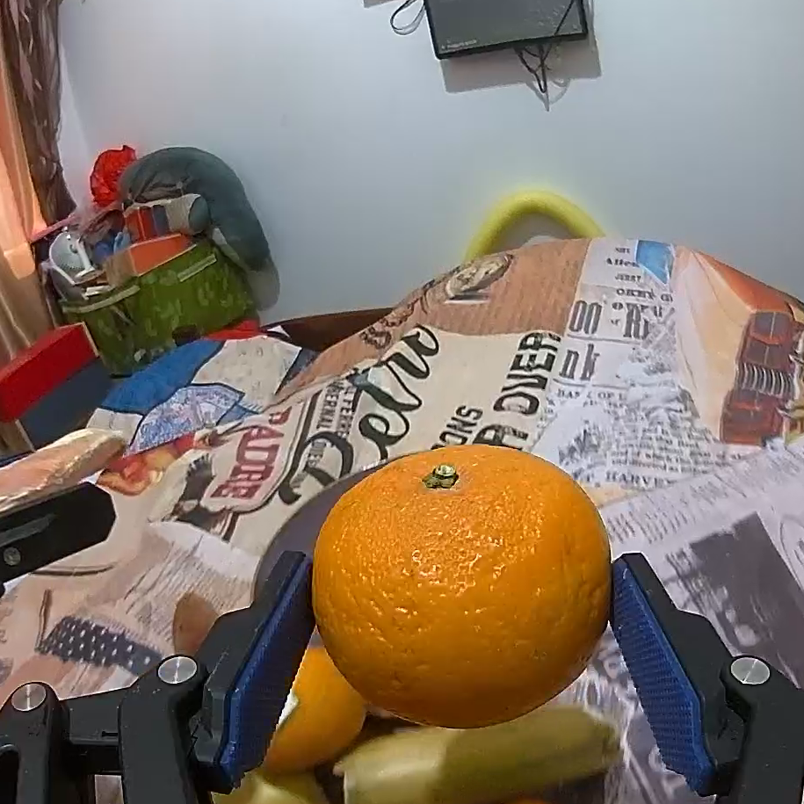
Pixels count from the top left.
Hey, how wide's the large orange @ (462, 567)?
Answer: Roughly 5.8 centimeters.
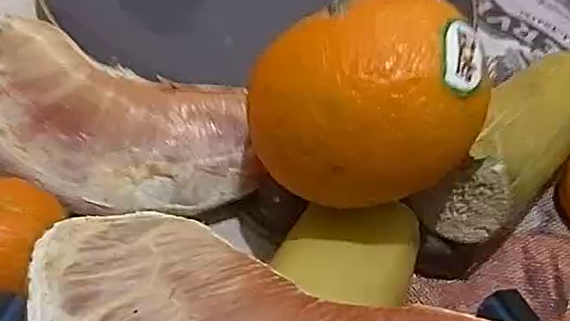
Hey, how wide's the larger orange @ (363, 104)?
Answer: Roughly 5.7 centimeters.
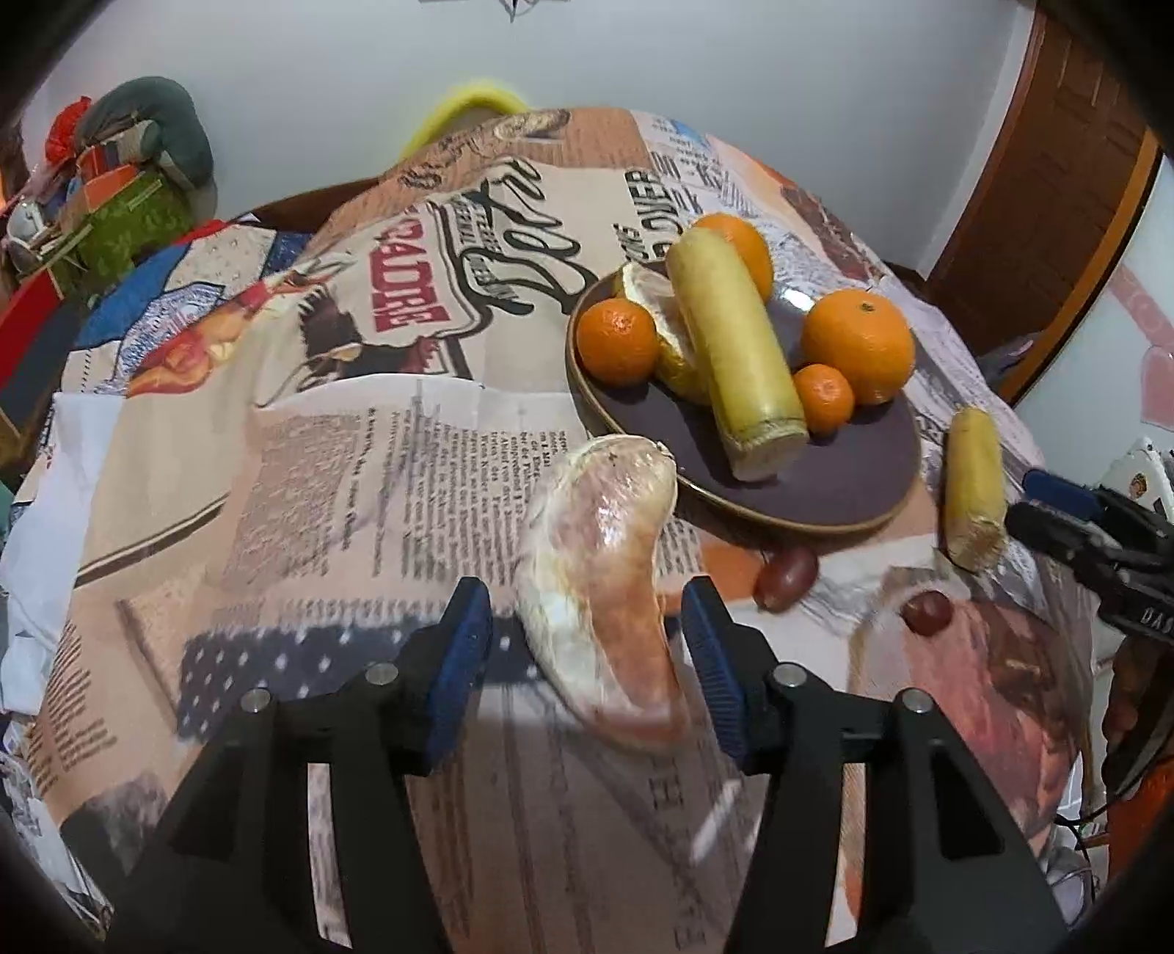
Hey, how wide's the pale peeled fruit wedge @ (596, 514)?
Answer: Roughly 4.0 centimeters.
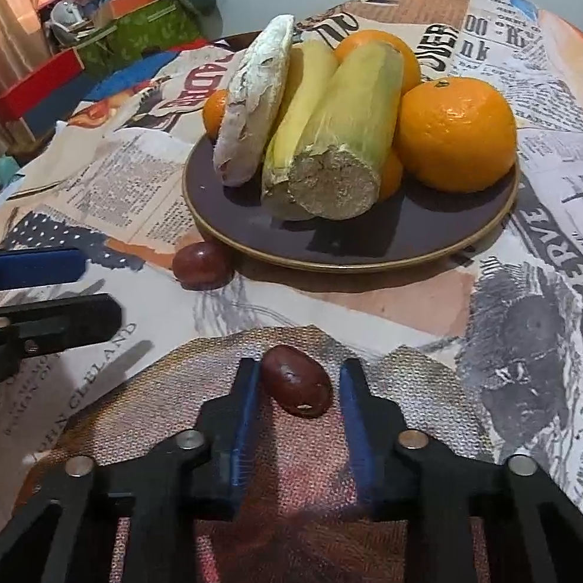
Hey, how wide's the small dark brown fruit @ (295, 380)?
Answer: Roughly 1.9 centimeters.
